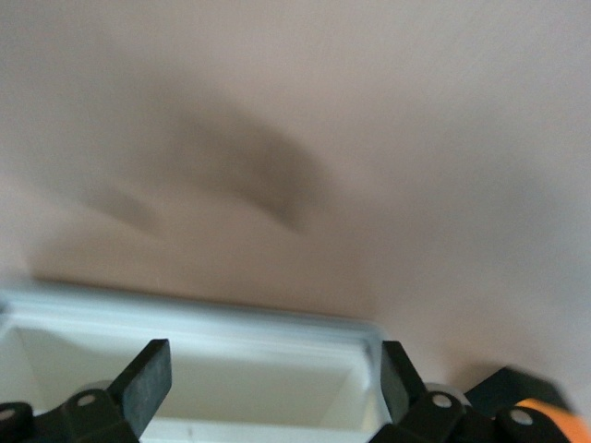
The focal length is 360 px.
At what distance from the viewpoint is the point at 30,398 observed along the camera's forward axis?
0.779ft

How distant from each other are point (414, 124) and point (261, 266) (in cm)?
13.4

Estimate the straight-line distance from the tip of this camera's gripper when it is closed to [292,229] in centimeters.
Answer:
9.0

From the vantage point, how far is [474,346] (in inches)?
12.13

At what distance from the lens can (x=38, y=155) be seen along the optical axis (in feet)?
0.650

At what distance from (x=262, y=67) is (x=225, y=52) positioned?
0.061ft

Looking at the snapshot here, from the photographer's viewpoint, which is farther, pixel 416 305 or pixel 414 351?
pixel 414 351

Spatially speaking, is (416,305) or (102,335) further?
(416,305)

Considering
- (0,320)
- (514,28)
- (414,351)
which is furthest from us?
(414,351)

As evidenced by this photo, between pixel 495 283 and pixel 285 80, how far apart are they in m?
0.210

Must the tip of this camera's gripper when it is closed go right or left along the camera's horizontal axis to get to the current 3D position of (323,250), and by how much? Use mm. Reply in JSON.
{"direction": "right", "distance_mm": 27}

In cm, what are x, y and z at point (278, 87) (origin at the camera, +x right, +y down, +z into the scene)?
(-1.0, -6.9, 17.9)

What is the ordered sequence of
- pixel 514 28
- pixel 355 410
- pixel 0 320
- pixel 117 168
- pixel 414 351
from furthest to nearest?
pixel 414 351, pixel 355 410, pixel 0 320, pixel 117 168, pixel 514 28

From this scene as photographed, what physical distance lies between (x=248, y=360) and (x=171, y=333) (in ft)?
0.202

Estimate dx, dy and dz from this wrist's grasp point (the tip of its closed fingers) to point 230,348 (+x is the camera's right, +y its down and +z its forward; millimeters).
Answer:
(-40, 29, 99)

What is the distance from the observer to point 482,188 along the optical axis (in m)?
0.216

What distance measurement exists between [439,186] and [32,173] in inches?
9.37

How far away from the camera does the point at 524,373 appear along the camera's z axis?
0.334 metres

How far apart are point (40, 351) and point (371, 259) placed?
23.4 centimetres

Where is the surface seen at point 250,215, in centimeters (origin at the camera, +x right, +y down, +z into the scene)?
(-3.0, -0.6, 22.4)

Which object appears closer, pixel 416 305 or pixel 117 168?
pixel 117 168

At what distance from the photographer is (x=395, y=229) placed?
23.3cm

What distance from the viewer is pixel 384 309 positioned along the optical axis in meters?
0.279

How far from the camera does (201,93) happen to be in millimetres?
181

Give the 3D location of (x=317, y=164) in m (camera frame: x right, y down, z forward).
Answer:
(0.011, -0.035, 0.205)

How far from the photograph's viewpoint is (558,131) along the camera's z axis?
196 millimetres

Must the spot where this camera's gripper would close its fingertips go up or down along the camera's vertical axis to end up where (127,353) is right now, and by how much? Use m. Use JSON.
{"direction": "down", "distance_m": 0.029}
